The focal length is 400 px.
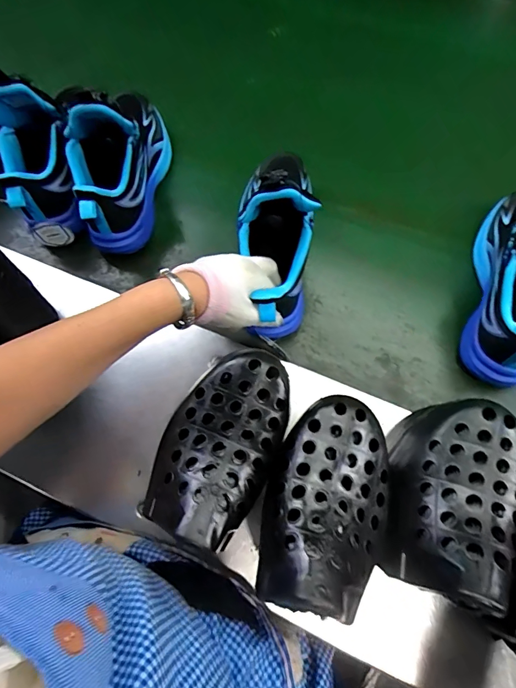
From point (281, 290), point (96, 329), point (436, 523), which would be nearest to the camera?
point (436, 523)

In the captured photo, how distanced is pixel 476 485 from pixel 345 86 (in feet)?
2.765

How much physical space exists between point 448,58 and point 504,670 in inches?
39.65

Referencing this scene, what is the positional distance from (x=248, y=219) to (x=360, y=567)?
0.336m

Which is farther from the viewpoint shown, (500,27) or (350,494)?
(500,27)

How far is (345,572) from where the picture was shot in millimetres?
243

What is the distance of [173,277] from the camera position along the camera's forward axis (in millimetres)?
363

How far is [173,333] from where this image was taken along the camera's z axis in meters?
0.491

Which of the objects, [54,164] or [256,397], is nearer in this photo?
[256,397]

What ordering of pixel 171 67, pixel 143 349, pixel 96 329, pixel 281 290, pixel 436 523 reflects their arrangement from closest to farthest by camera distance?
pixel 436 523, pixel 96 329, pixel 281 290, pixel 143 349, pixel 171 67

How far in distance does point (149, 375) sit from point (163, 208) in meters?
0.252

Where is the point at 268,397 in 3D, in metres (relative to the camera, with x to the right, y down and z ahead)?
(0.008, 0.040, 0.300)

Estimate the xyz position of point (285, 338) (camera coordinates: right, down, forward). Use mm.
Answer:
(34, -7, 502)

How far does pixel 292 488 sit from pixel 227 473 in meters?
0.045

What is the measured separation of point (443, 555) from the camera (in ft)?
0.923

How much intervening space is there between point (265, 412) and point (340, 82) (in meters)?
0.807

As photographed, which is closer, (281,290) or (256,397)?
(256,397)

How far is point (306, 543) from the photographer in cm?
24.4

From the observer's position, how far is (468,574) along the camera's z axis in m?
0.264

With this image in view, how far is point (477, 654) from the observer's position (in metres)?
0.372

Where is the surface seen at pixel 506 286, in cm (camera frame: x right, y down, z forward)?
(24.7, -5.7, 39.9)

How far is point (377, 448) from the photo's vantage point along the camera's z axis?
0.954 ft

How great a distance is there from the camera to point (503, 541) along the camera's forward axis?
0.911 feet
